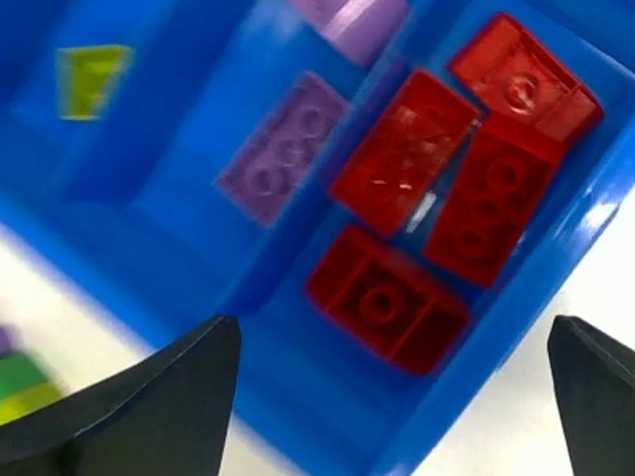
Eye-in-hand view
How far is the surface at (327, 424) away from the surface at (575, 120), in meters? They're about 0.149 m apart.
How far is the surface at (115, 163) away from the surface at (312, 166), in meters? They're about 0.099 m apart.
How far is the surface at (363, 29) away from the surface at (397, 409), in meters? They're about 0.155 m apart.
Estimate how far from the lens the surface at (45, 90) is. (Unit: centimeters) About 32.8 cm.
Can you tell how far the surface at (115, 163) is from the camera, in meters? 0.284 m, roughly.
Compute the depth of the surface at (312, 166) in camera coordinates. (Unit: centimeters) 23.3 cm or so.
